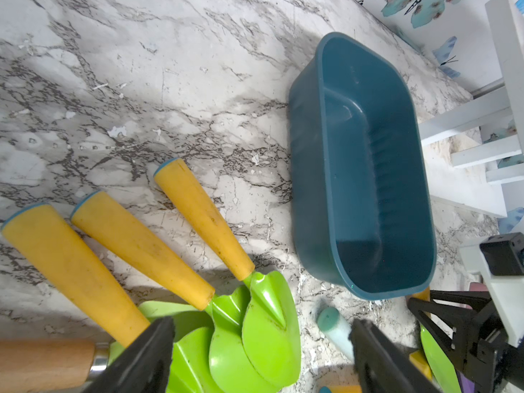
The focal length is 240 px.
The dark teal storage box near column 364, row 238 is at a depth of 30.2 cm.
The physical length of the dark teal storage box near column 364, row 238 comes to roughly 23.7 cm.
